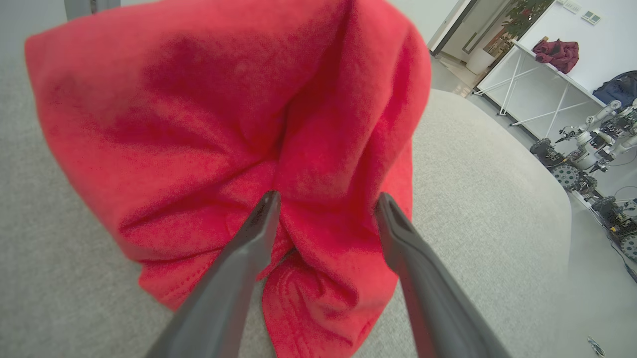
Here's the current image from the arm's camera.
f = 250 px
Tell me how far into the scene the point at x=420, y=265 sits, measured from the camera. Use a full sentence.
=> The camera sees the point at x=420, y=265 at a depth of 72mm.
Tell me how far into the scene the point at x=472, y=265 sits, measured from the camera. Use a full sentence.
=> The camera sees the point at x=472, y=265 at a depth of 230mm.
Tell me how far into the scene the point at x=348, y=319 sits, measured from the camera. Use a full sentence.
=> The camera sees the point at x=348, y=319 at a depth of 120mm.
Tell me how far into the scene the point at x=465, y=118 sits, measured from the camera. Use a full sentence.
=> The camera sees the point at x=465, y=118 at a depth of 567mm.
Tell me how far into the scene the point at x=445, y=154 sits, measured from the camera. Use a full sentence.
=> The camera sees the point at x=445, y=154 at a depth of 367mm.
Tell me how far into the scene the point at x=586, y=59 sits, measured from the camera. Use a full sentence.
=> The camera sees the point at x=586, y=59 at a depth of 2442mm.
